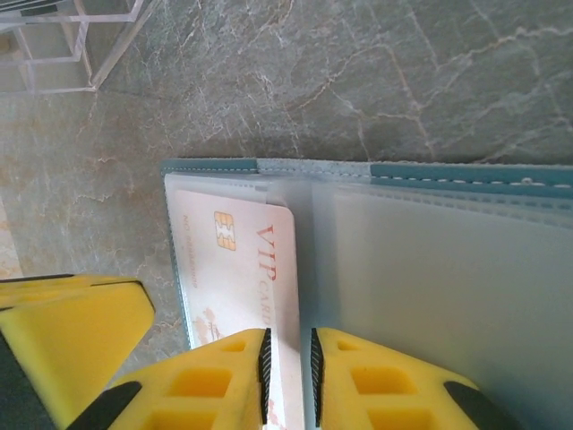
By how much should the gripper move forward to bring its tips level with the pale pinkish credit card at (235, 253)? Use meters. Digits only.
0.021
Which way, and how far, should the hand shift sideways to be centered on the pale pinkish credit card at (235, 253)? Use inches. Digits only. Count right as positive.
-0.7
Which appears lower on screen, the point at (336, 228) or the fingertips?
the fingertips
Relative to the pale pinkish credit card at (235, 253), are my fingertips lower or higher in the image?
lower
